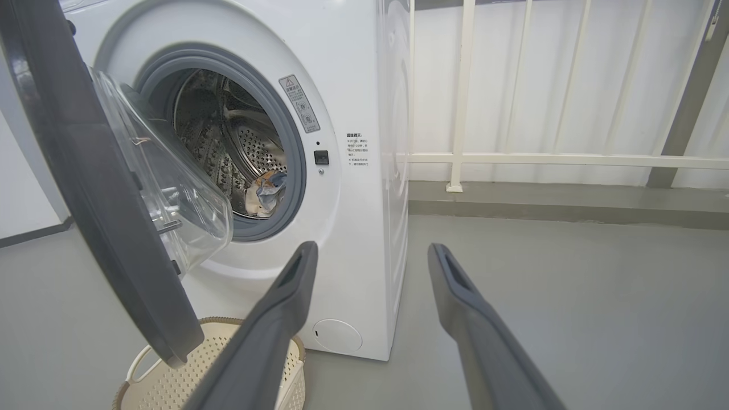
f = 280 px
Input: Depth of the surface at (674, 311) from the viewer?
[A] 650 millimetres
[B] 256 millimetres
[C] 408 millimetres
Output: A
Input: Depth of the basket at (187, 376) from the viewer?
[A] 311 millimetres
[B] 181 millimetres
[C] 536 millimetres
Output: C
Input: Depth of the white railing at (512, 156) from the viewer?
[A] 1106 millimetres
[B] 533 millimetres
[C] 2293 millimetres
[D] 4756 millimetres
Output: A
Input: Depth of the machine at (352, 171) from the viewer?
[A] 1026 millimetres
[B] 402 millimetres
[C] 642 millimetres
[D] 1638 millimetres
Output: B
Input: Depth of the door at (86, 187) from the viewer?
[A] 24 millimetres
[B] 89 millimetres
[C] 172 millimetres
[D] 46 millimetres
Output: C
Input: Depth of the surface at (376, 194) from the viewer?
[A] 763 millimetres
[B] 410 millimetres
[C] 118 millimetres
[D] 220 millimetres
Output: B
